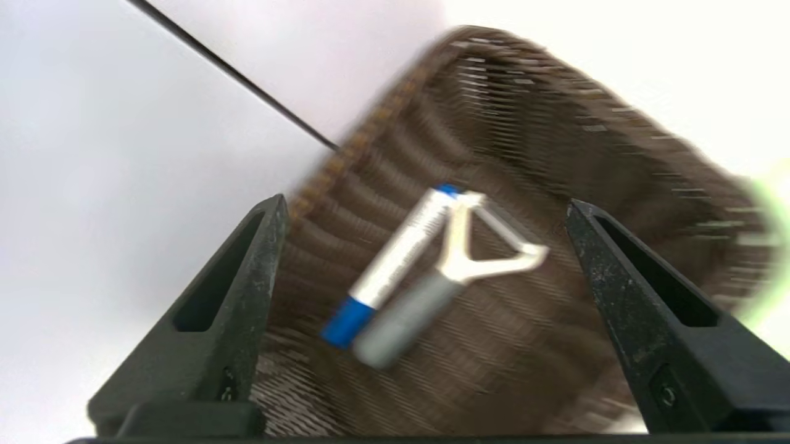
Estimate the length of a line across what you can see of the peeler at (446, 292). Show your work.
Real size ~ 14.0 cm
Edge pixels: (385, 367), (509, 217)
Apparent size = sqrt((509 - 385)**2 + (367 - 217)**2) = 195 px
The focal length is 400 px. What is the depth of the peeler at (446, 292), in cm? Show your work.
Distance = focal length * real size / apparent size = 400 * 14.0 / 195 = 28.7 cm
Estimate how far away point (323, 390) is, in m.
0.31
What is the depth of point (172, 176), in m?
0.21
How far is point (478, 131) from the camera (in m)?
0.28
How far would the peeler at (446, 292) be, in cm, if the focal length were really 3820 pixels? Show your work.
Distance = focal length * real size / apparent size = 3820 * 14.0 / 195 = 274.3 cm
